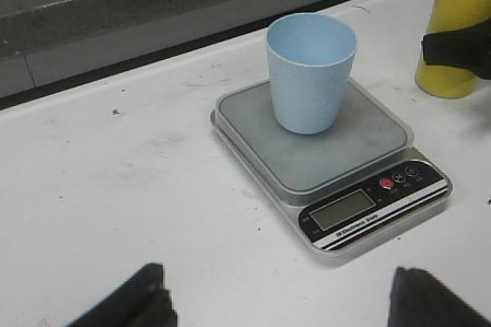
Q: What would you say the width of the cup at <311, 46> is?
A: approximately 6.4 cm
